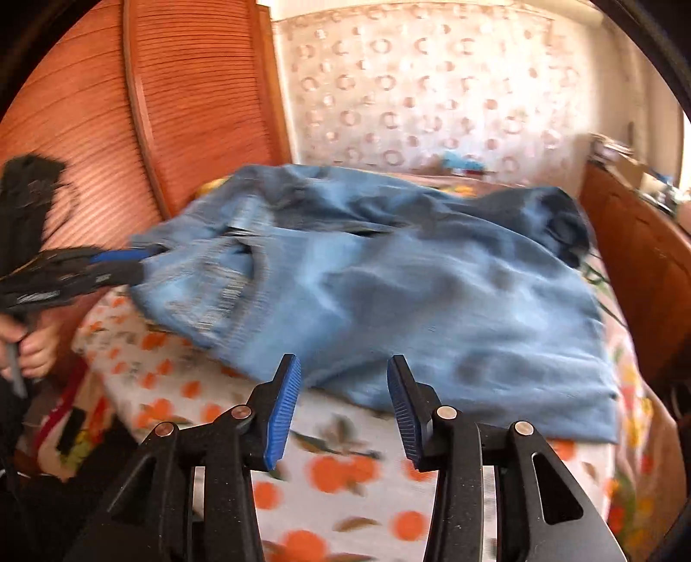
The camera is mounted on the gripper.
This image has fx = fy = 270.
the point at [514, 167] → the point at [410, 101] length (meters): 0.88
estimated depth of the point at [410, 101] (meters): 1.57
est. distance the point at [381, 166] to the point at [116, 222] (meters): 1.89
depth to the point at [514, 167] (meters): 1.54
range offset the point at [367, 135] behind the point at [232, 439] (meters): 1.80
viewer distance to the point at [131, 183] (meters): 0.58
